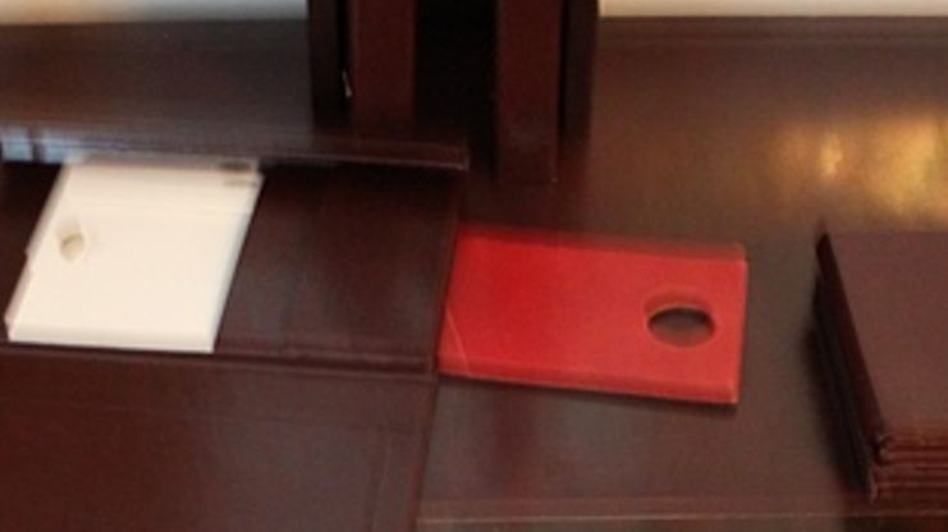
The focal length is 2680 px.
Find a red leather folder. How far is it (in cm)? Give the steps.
Position in the image: (596, 313)
Edges: (449, 301), (746, 328)
Apparent span = sqrt((746 - 449)^2 + (328 - 301)^2) = 298 px
Actual span: about 16.4 cm
Distance = focal length * actual span / apparent span = 2680 * 16.4 / 298 = 147.5 cm
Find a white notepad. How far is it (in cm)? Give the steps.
Position in the image: (134, 256)
Edges: (7, 320), (260, 192)
Apparent span = sqrt((260 - 7)^2 + (320 - 192)^2) = 284 px
Actual span: about 15.8 cm
Distance = focal length * actual span / apparent span = 2680 * 15.8 / 284 = 149.1 cm
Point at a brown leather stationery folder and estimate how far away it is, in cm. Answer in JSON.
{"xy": [124, 522], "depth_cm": 137.2}
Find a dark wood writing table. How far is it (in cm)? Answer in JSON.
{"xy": [511, 463], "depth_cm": 140.0}
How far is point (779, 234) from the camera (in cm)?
153.9
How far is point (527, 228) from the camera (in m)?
1.536
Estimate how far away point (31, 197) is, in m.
1.558
